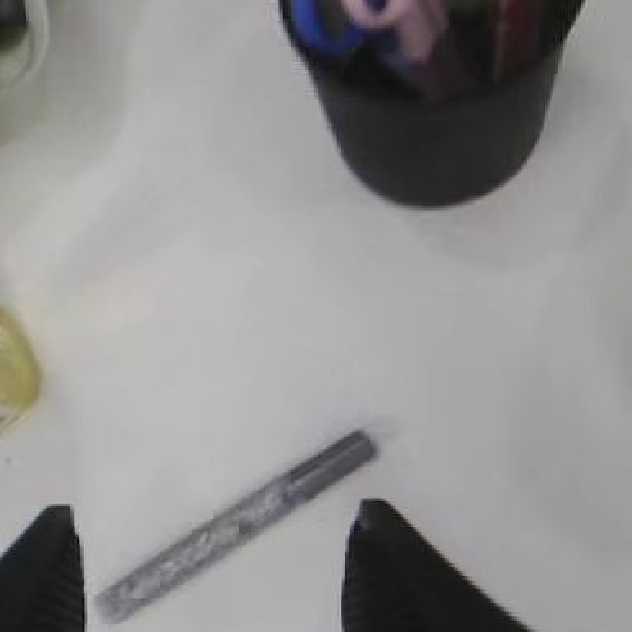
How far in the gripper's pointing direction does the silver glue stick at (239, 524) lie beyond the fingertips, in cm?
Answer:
roughly 15.2 cm
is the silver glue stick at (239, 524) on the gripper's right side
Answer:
yes
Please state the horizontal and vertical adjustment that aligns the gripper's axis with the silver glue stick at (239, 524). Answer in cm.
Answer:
right 1.4 cm, down 11.1 cm
